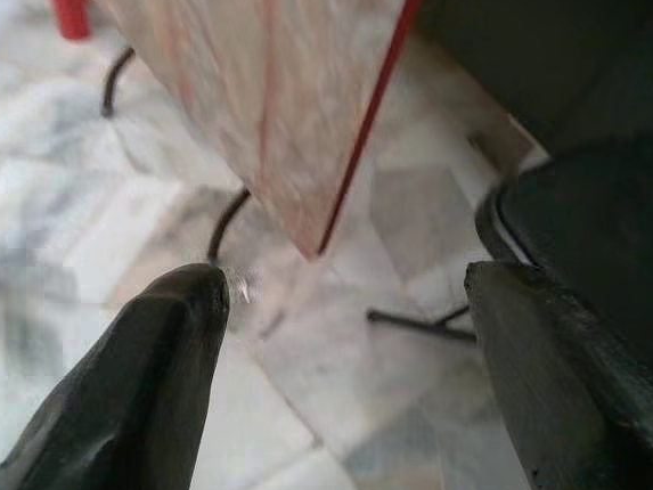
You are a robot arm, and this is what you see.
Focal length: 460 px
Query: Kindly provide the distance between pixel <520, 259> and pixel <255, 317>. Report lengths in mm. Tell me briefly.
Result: Roughly 496 mm.
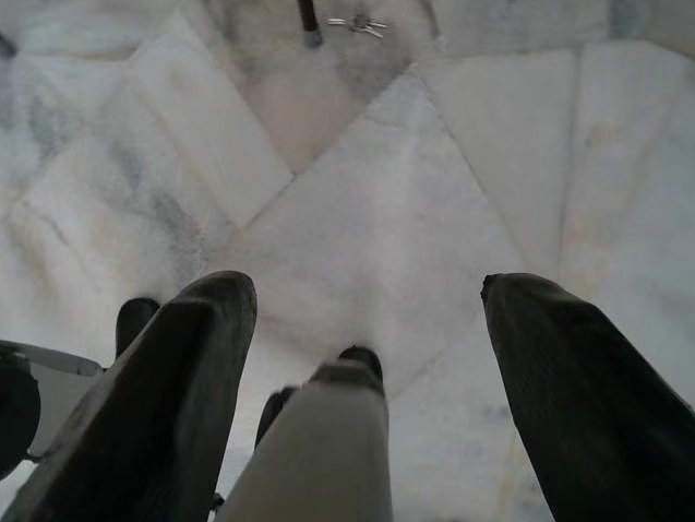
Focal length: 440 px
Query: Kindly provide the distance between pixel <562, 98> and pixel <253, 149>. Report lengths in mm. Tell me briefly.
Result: Roughly 445 mm.
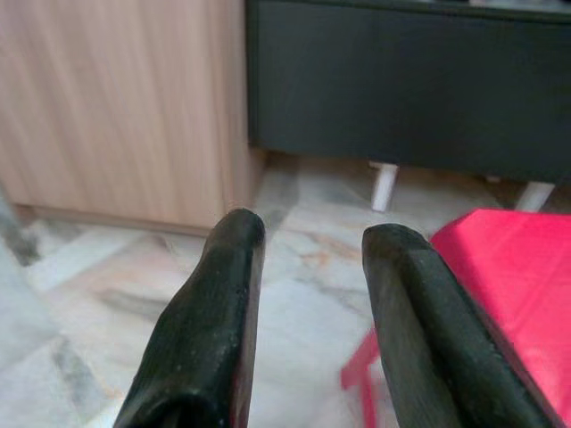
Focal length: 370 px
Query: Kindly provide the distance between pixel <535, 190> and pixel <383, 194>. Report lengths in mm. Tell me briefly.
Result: Roughly 382 mm.
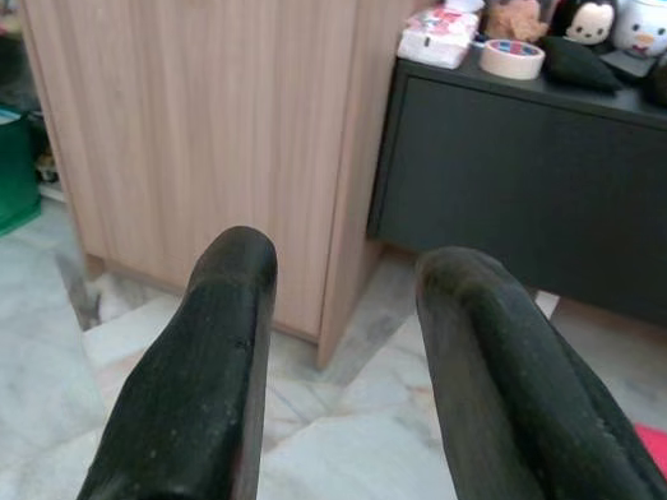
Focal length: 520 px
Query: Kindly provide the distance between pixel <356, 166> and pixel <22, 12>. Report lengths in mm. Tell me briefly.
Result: Roughly 576 mm.
